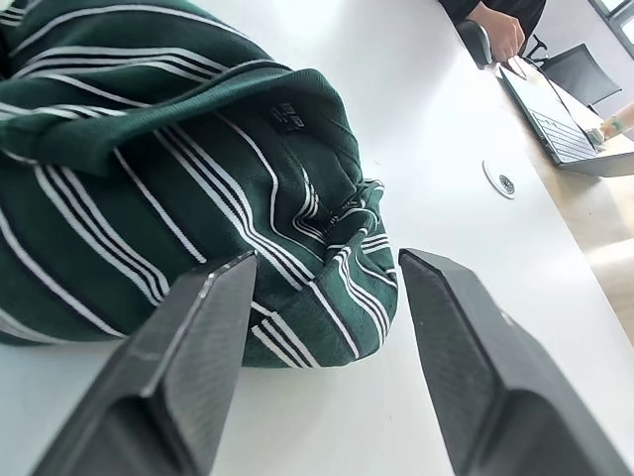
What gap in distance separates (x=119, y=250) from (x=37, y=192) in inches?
1.05

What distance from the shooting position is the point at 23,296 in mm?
90

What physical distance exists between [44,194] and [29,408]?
68mm

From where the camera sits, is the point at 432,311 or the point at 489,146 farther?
the point at 489,146

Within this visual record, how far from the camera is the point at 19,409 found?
0.307 feet

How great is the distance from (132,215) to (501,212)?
34.4 centimetres

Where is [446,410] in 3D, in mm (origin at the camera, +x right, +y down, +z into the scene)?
(28, 36, 69)

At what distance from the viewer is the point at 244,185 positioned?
0.364ft

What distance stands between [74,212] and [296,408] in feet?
0.369

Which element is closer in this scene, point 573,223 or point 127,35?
point 127,35

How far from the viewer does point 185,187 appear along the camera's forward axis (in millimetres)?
100

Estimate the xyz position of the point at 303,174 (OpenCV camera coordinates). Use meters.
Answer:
(-0.008, -0.034, 0.132)

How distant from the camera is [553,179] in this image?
18.48 inches

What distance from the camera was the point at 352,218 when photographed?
0.147 m

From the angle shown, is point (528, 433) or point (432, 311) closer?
point (528, 433)

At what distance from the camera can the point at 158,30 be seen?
0.352 feet

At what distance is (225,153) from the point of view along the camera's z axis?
10.9 centimetres

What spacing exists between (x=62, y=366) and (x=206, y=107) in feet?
0.327

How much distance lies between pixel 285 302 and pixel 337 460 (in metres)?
0.082

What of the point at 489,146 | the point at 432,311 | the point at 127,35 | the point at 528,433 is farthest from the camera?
the point at 489,146

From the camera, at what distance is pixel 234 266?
0.085 m

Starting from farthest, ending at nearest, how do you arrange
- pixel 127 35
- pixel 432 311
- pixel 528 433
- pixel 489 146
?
pixel 489 146
pixel 127 35
pixel 432 311
pixel 528 433

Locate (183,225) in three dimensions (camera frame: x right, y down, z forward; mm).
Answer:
(-46, -9, 100)
